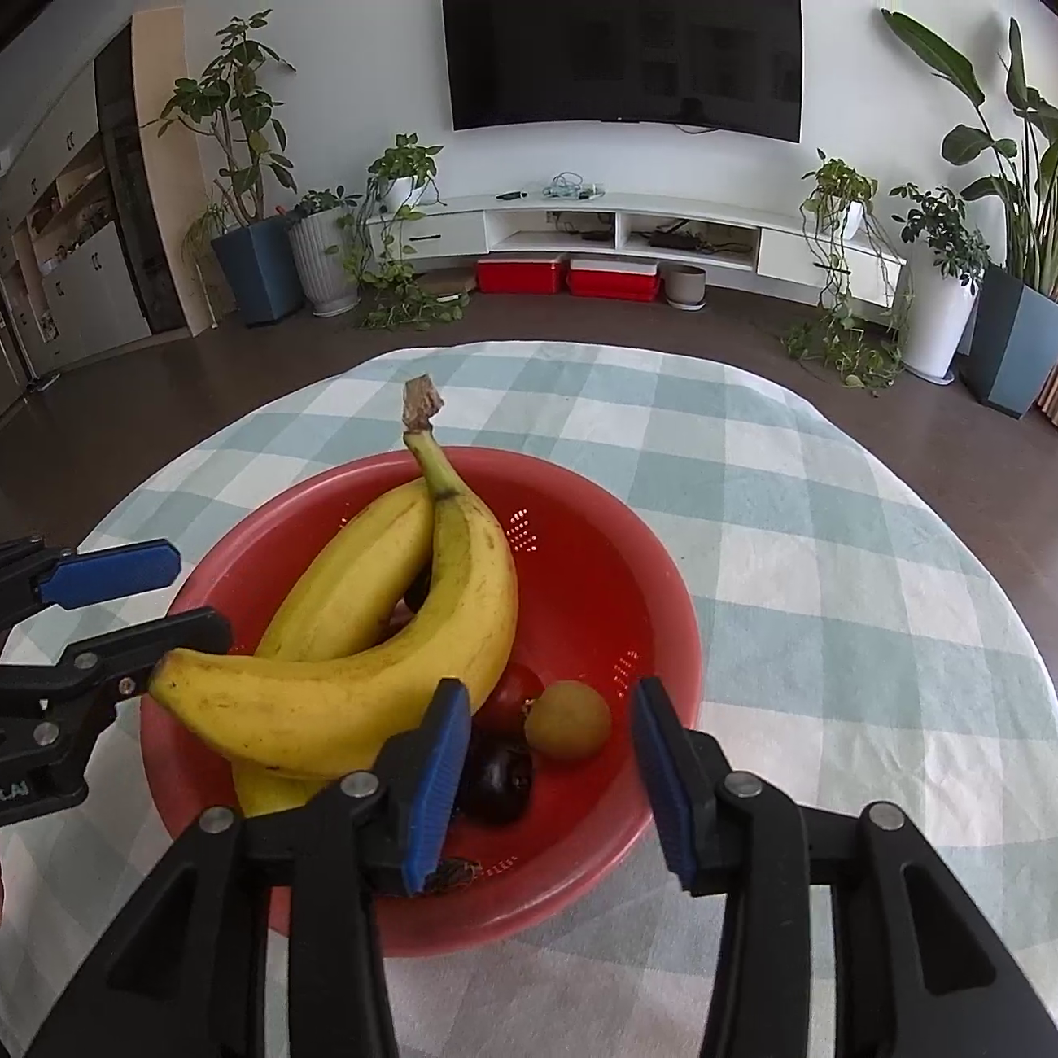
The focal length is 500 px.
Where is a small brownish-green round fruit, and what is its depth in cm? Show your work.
Pixel: (566, 725)
Edges: (531, 706), (608, 736)
Apparent span = sqrt((608 - 531)^2 + (736 - 706)^2) = 83 px
Actual span ≈ 2.7 cm
Depth = focal length * actual span / apparent span = 500 * 2.7 / 83 = 16.3 cm
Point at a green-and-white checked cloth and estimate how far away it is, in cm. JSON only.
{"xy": [869, 666], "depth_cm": 19.1}
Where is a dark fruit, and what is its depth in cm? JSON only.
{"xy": [494, 791], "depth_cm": 14.7}
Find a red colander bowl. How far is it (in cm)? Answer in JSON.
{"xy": [607, 615], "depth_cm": 18.0}
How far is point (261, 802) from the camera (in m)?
0.106
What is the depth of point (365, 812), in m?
0.069
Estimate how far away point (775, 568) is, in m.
0.233
